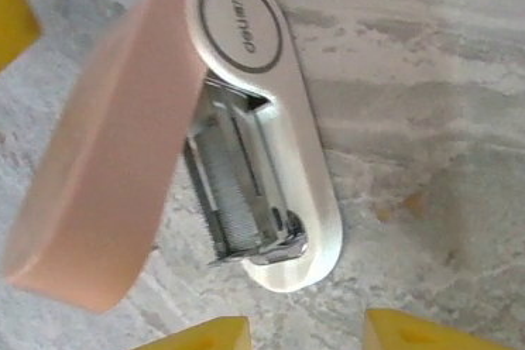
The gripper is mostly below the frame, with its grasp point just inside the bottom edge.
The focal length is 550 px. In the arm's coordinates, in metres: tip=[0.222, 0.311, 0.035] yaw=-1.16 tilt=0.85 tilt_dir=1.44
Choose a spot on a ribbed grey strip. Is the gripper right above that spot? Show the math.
Ribbed grey strip: at (226, 175)
Where the gripper would land: (381, 305)
Offset right in the picture ≈ -0.024 m
Offset up in the picture ≈ 0.026 m
Picture right, in the arm's axes = (cos(yaw), sin(yaw)) = (cos(-1.16), sin(-1.16)) = (0.399, -0.917)
Picture up, in the arm's axes = (-sin(yaw), cos(yaw)) = (0.917, 0.399)
Move = offset right × picture right + offset up × picture up = -0.024 × (0.399, -0.917) + 0.026 × (0.917, 0.399) = (0.014, 0.032) m
Target = tip + move = (0.222, 0.311) + (0.014, 0.032) = (0.236, 0.343) m
Distance to move = √(0.014² + 0.032²) = 0.035 m
Lined up (within 0.02 m)? 0.035 ≥ 0.02, so no
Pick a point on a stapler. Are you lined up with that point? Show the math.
Stapler: at (250, 151)
Where the gripper would land: (381, 305)
Offset right in the picture ≈ -0.021 m
Offset up in the picture ≈ 0.030 m
Picture right, in the arm's axes = (cos(yaw), sin(yaw)) = (cos(-1.16), sin(-1.16)) = (0.399, -0.917)
Picture up, in the arm's axes = (-sin(yaw), cos(yaw)) = (0.917, 0.399)
Move = offset right × picture right + offset up × picture up = -0.021 × (0.399, -0.917) + 0.030 × (0.917, 0.399) = (0.019, 0.031) m
Target = tip + move = (0.222, 0.311) + (0.019, 0.031) = (0.241, 0.342) m
Distance to move = √(0.019² + 0.031²) = 0.036 m
Lined up (within 0.02 m)? 0.036 ≥ 0.02, so no
